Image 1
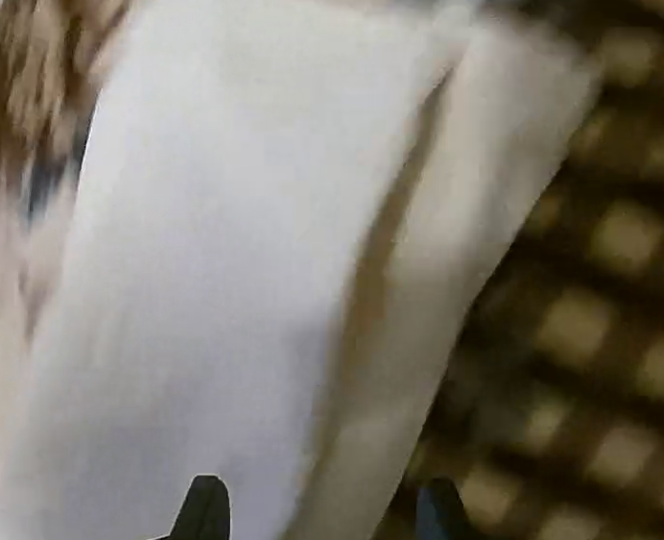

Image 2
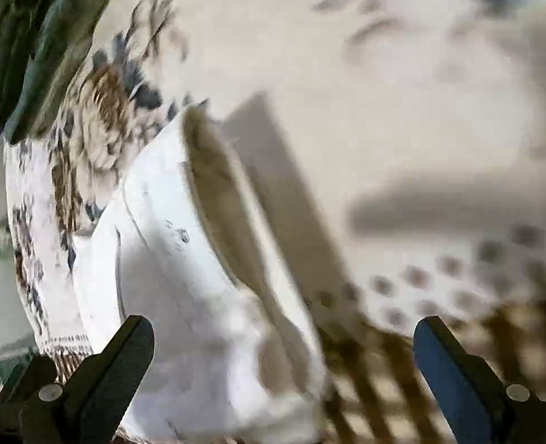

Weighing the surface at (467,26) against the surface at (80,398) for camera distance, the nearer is the surface at (80,398).
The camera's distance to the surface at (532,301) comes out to 12.8 centimeters.
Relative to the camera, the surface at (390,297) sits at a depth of 17.9 centimeters.
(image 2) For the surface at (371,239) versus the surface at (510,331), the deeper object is the surface at (371,239).
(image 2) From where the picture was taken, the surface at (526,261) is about 12.9 centimeters away.
